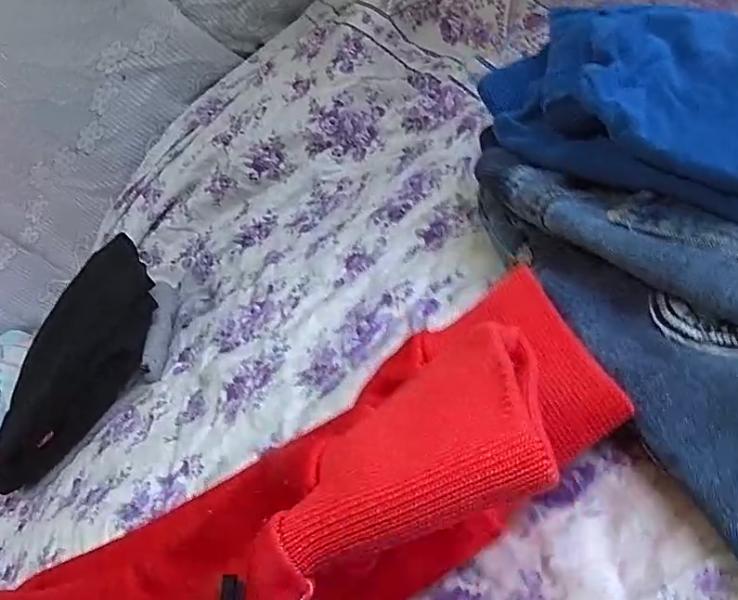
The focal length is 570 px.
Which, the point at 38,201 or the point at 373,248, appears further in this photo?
the point at 38,201

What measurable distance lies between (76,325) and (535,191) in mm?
471

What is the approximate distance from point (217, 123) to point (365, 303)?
47.0cm

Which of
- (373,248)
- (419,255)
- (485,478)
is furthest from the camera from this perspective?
(373,248)

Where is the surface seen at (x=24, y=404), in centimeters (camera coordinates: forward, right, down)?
(52.4, -36.5, 9.7)

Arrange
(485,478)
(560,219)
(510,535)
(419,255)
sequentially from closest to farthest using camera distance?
1. (485,478)
2. (510,535)
3. (560,219)
4. (419,255)

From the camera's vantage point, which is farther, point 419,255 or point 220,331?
point 220,331

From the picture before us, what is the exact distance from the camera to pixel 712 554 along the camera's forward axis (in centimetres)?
11.0

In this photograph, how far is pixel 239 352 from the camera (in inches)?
15.73

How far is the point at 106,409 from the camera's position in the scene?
1.665 feet

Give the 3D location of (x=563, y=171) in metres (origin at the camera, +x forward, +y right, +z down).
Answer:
(0.239, 0.085, -0.060)

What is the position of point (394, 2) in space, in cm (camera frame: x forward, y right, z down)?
(58.7, 4.2, -34.0)

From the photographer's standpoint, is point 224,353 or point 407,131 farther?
point 407,131

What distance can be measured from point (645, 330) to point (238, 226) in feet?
1.692

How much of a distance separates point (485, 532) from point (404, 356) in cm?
7.3

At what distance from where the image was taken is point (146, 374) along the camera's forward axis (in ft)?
1.688

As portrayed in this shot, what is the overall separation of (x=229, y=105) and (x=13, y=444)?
489 mm

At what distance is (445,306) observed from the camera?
272 millimetres

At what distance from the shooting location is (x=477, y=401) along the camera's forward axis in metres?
0.128

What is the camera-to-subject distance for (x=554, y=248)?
22.4 cm

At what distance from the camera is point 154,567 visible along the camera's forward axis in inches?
9.08

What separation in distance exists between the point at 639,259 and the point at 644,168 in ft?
0.149

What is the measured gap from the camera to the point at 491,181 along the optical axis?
0.875ft
